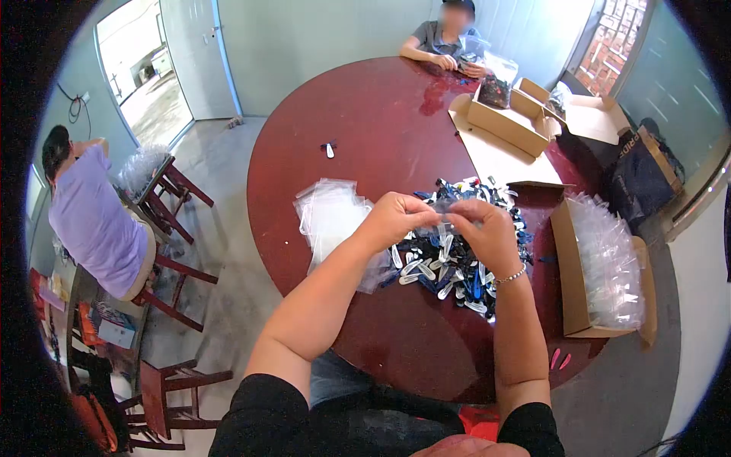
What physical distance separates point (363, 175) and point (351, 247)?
0.243 metres

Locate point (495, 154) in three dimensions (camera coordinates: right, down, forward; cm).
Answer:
(31.8, -21.5, 60.4)

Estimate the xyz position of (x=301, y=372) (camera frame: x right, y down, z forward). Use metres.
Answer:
(-0.115, 0.195, 0.261)

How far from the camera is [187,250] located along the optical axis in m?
1.215

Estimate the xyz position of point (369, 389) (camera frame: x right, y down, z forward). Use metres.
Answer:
(-0.032, 0.319, 0.387)

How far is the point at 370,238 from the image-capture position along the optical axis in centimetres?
32.1

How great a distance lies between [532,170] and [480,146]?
178 millimetres

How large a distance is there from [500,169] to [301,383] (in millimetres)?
653

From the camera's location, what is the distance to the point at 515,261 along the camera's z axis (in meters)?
0.279

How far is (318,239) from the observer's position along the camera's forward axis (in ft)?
1.358

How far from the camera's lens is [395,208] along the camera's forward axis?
32.9 cm

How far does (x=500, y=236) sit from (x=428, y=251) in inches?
6.14

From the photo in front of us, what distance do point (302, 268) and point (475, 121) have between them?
64.8 cm

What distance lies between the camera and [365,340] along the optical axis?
399 millimetres

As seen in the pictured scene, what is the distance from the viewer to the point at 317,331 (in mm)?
290

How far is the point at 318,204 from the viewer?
452mm

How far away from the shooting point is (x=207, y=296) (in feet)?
3.507
